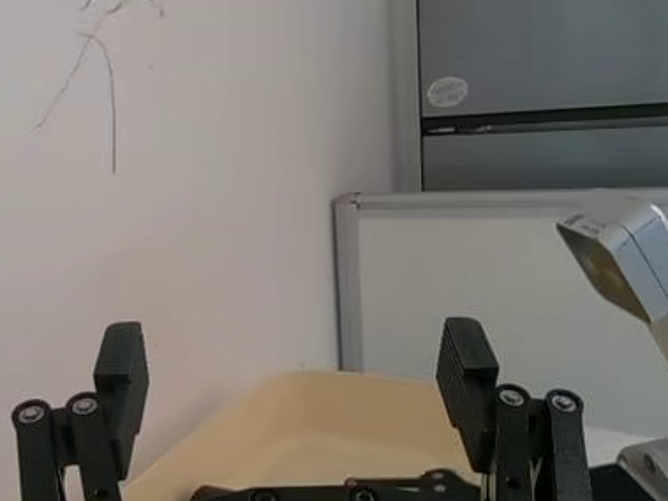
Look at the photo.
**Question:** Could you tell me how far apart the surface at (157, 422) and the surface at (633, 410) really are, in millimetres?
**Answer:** 605 mm.

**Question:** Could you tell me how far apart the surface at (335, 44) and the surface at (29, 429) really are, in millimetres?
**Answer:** 874 mm.

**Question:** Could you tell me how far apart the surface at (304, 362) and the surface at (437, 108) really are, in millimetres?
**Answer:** 523 mm.

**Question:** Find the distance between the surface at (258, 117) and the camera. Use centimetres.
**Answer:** 77.0 cm.

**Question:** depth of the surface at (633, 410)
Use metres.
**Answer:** 0.893 m.

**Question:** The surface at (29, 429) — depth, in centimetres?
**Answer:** 13.9 cm.

